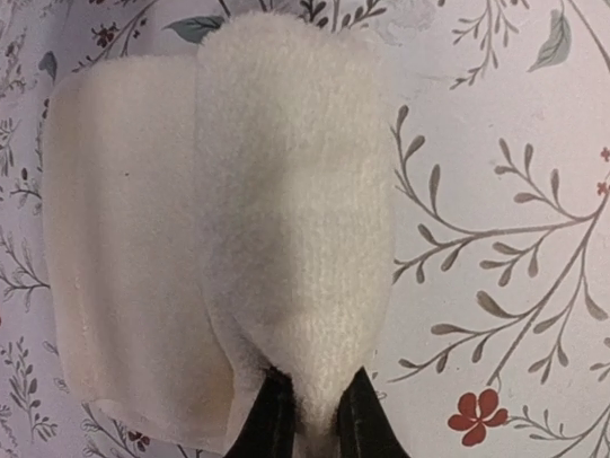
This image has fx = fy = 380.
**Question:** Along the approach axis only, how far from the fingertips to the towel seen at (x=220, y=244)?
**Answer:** 0.7 centimetres in the pointing direction.

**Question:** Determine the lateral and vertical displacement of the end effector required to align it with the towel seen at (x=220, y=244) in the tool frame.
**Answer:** It's 2.2 centimetres left and 3.8 centimetres up.

